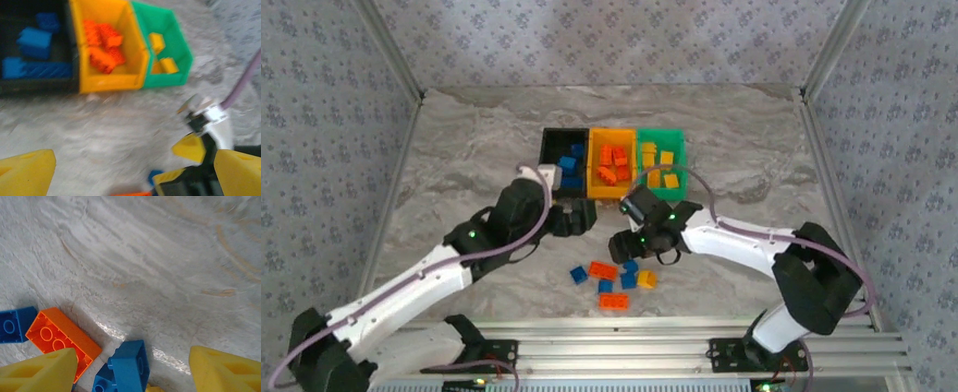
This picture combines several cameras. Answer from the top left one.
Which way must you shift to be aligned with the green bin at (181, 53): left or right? right
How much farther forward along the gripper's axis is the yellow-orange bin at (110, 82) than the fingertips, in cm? approx. 19.8 centimeters
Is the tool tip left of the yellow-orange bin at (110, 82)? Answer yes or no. no
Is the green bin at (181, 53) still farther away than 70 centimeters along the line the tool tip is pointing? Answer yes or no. no
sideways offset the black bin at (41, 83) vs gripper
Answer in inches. left by 5.4 inches
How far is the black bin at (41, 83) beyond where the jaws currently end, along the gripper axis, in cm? approx. 14.8 centimeters
